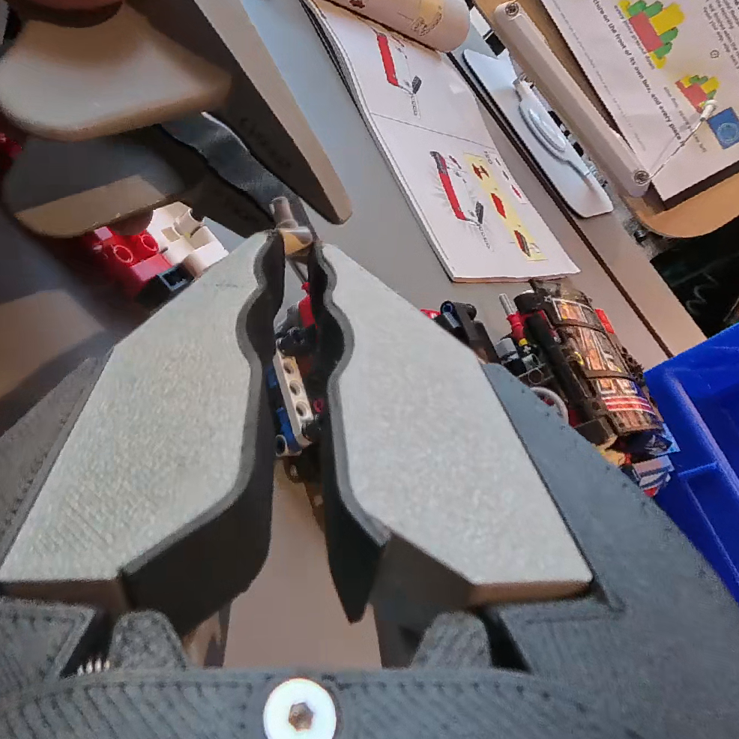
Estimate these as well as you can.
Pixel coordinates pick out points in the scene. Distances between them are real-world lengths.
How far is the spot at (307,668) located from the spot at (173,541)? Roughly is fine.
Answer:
14 centimetres
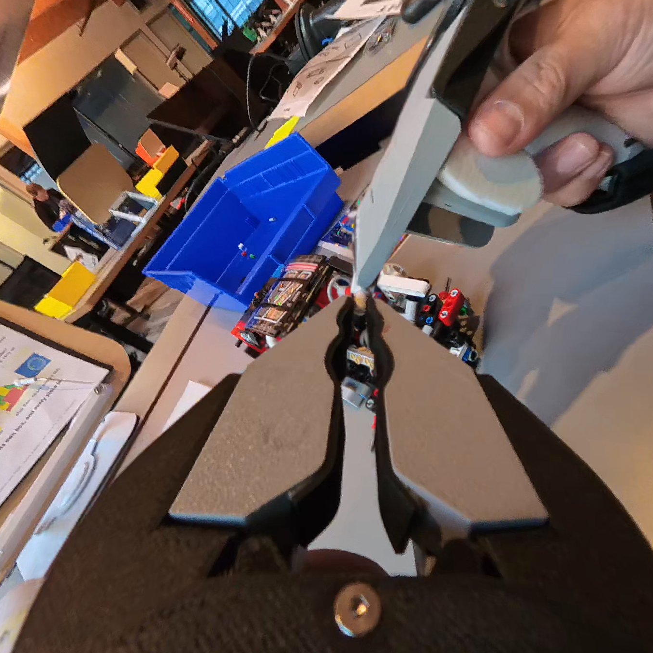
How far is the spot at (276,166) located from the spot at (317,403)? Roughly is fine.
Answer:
53 centimetres
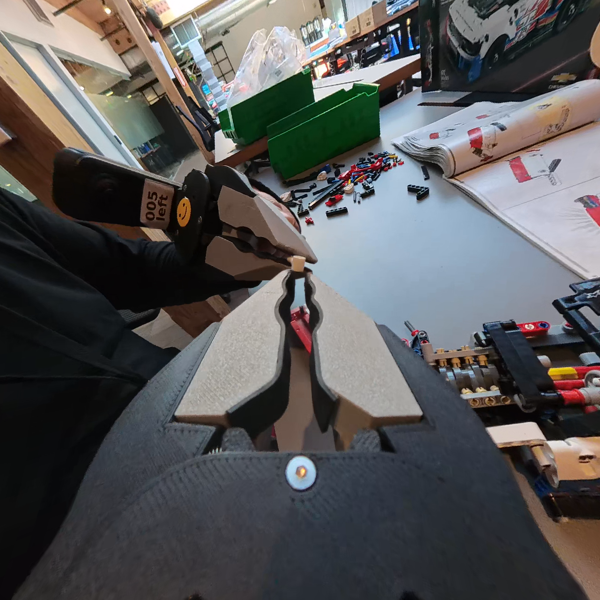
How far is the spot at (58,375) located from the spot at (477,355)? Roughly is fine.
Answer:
34 centimetres
